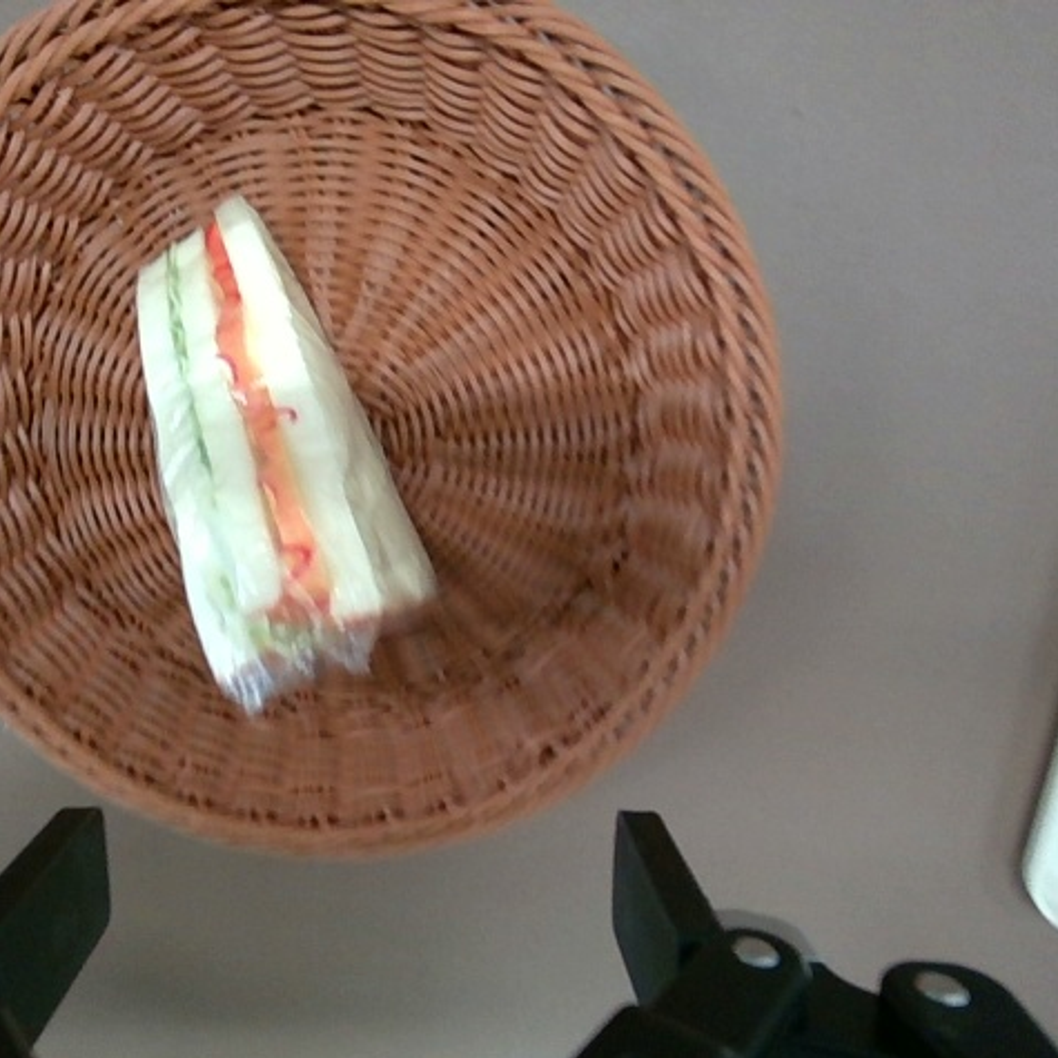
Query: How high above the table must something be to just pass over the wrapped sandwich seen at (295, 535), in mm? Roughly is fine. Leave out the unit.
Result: 130
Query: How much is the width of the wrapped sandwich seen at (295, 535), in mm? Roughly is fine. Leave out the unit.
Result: 59
